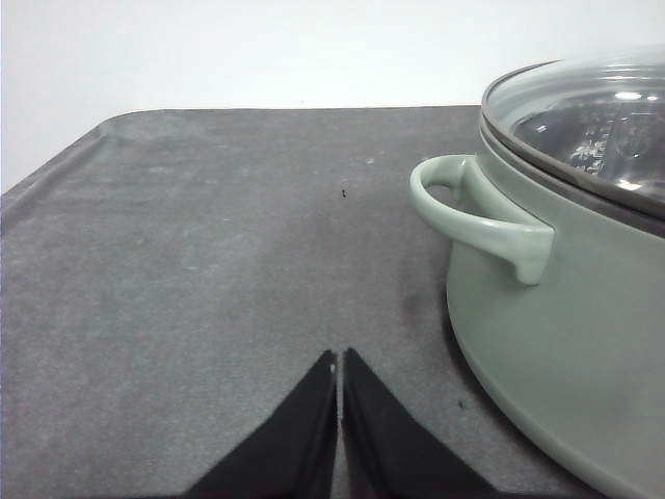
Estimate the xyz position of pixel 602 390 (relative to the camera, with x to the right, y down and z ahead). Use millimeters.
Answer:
(92, 51, 171)

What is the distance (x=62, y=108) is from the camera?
71.2 centimetres

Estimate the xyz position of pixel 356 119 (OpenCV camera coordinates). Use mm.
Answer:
(16, -184, 670)

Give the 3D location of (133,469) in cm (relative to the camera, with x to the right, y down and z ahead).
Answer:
(-10.2, 10.6, 22.8)

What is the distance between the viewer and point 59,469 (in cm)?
22.8

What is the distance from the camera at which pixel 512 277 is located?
18.8 centimetres

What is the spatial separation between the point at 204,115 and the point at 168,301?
1.432ft

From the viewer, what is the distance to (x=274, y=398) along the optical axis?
0.859ft

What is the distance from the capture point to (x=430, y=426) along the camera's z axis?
0.244 metres

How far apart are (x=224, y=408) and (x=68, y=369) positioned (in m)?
0.104

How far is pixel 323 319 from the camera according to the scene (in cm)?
31.6

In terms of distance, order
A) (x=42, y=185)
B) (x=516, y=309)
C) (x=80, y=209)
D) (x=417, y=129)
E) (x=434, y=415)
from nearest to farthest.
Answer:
(x=516, y=309) → (x=434, y=415) → (x=80, y=209) → (x=42, y=185) → (x=417, y=129)

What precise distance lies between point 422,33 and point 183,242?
457 mm

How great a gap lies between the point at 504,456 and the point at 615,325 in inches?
4.12

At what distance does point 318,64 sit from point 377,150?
0.196 m

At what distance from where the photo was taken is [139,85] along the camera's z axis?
27.42 inches

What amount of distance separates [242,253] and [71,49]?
0.504 metres

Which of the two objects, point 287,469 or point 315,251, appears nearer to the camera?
point 287,469

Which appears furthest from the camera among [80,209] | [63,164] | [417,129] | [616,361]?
[417,129]

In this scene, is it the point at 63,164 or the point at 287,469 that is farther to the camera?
the point at 63,164

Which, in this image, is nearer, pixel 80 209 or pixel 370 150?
pixel 80 209

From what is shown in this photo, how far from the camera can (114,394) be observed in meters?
0.266

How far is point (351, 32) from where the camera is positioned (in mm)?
654
